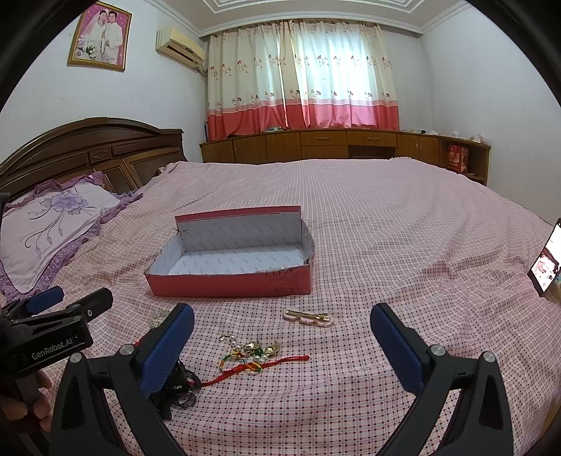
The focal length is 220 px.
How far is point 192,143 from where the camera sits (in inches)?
80.23

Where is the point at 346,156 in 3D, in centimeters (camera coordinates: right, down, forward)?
(71.1, -95.4, 214.5)

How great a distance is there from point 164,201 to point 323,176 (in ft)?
2.33

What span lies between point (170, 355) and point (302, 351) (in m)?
0.17

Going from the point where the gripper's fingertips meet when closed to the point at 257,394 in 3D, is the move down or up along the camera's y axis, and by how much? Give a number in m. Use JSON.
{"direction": "down", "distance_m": 0.106}

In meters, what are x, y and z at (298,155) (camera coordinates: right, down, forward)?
(0.180, -0.947, 2.192)

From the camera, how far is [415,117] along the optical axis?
2.05m

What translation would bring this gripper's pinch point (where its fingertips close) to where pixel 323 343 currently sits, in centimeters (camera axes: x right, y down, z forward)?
(4.6, 7.6, 9.0)

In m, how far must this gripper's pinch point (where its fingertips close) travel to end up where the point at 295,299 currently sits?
0.18

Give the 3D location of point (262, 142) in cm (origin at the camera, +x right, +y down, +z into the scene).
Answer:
(-21.2, -109.7, 216.4)

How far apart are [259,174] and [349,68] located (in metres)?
2.22

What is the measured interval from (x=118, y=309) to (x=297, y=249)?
1.175ft

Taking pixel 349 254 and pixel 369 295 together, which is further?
pixel 349 254

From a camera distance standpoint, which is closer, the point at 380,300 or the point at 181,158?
the point at 380,300

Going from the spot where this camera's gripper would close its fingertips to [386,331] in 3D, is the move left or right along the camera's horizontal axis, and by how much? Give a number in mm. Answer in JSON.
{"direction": "right", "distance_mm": 47}

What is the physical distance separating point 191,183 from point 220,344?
1007 mm

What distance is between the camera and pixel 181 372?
0.17 m

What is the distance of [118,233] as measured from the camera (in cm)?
55.6

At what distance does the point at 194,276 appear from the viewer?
0.962 ft

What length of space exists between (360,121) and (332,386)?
2837 mm

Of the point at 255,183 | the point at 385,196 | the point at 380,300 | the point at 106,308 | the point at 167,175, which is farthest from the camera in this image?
the point at 167,175

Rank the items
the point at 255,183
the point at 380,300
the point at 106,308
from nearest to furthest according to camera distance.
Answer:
the point at 106,308 < the point at 380,300 < the point at 255,183

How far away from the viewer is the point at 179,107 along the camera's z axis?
1675mm

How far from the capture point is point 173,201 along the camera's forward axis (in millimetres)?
837

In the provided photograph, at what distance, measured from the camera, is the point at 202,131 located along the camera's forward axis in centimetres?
220.9

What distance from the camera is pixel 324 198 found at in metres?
0.66

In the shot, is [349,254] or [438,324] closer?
[438,324]
